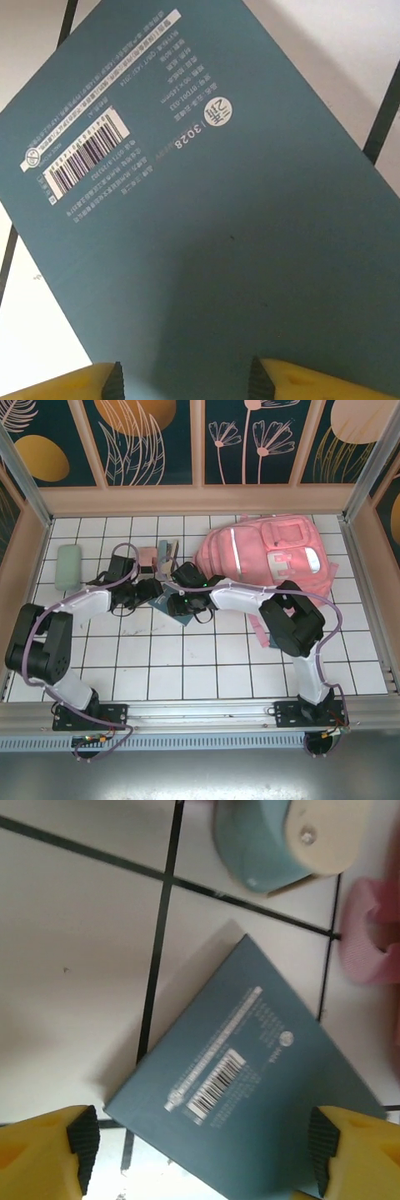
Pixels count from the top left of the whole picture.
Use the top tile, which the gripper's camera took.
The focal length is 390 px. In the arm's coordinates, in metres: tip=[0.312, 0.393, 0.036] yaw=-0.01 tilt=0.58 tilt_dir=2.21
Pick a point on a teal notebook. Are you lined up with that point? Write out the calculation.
Teal notebook: pixel (229, 216)
Spot straight below the gripper: (199, 370)
Offset right in the picture ≈ 0.009 m
Offset up in the picture ≈ 0.039 m
Picture right, in the arm's axes = (cos(yaw), sin(yaw)) = (cos(-0.01), sin(-0.01)) = (1.000, -0.010)
Picture up, in the arm's axes = (-sin(yaw), cos(yaw)) = (0.010, 1.000)
Move = offset right × picture right + offset up × picture up = 0.009 × (1.000, -0.010) + 0.039 × (0.010, 1.000) = (0.009, 0.039) m
Goal = tip + move = (0.312, 0.393) + (0.009, 0.039) = (0.321, 0.432) m
Length of the move = √(0.009² + 0.039²) = 0.040 m
Lined up (within 0.02 m)? 0.040 ≥ 0.02, so no
